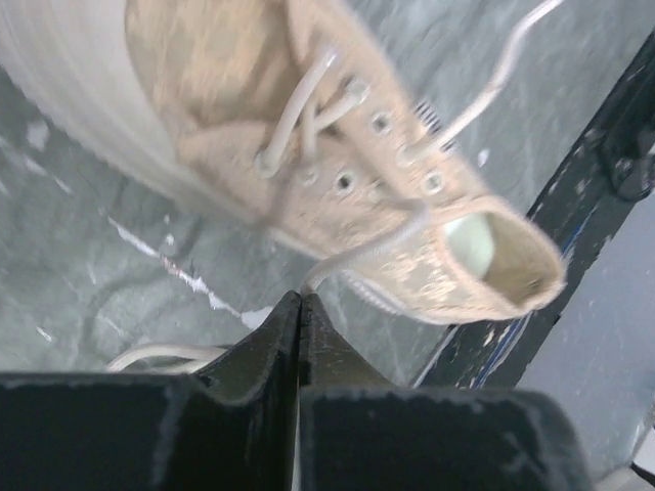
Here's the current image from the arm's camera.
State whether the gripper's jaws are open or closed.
closed
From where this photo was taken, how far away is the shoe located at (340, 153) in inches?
approximately 6.3 inches
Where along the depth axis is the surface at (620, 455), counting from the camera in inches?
approximately 24.3 inches
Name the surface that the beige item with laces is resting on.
a scuffed grey surface
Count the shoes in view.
one
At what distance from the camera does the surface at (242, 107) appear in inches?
approximately 6.1 inches
